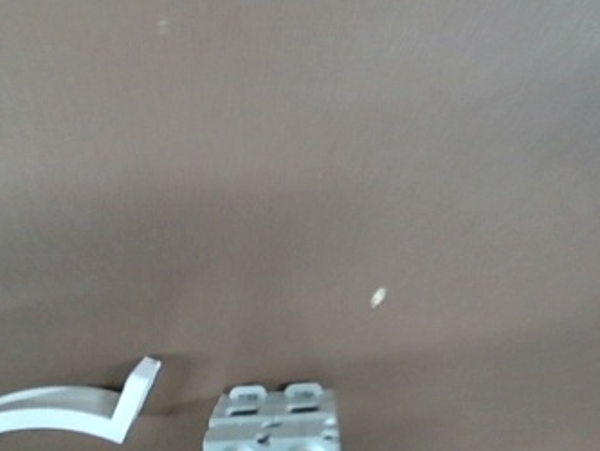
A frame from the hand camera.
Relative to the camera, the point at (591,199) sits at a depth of 213mm.
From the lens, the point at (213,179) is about 215mm away.
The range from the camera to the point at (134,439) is 226mm.
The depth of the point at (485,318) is 219mm.
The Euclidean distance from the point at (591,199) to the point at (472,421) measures 79mm.
